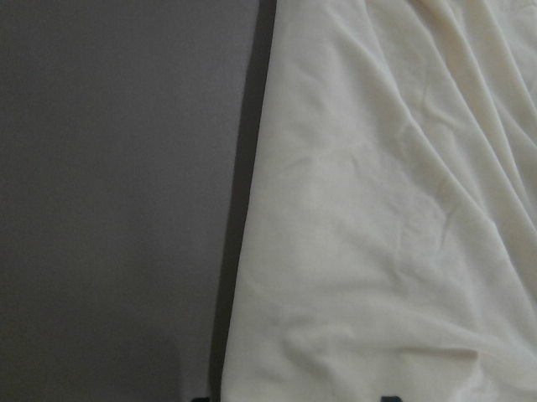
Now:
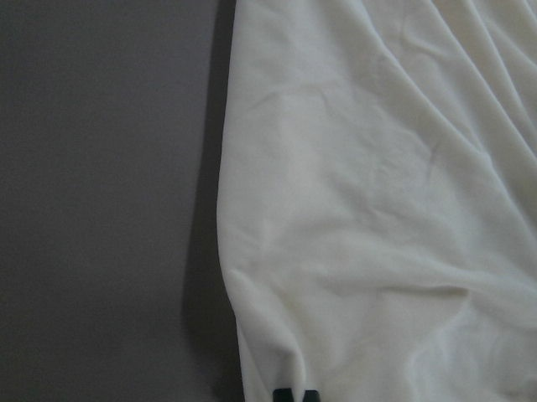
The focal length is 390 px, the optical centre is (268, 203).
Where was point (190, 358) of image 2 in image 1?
out of view
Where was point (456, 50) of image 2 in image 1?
[470, 123]
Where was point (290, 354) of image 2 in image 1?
out of view
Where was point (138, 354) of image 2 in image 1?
out of view
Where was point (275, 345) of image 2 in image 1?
out of view
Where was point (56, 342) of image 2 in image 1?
out of view
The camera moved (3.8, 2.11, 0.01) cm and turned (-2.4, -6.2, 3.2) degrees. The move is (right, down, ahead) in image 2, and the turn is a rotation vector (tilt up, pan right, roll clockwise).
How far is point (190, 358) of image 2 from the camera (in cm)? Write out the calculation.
Same point in image 1: out of view, so can't triangulate
Depth by eye ≈ 16.6 cm
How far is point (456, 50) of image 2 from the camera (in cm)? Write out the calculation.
Same point in image 1: (470, 123)
Lens distortion: small
Corrected for the turn = (470, 123) rotated by (2.4, 6.2, -3.2) degrees = (524, 87)
Disparity in x = 524 - 456 = 68 px
Pixels from centre = 524 - 268 = 256 px
Depth = (focal length * move right - pixels from centre * move ahead) / disparity = (390 * 3.8 - 256 * 0.01) / 68 = (1482 - 2.56) / 68 = 1479.44 / 68 = 21.8 cm
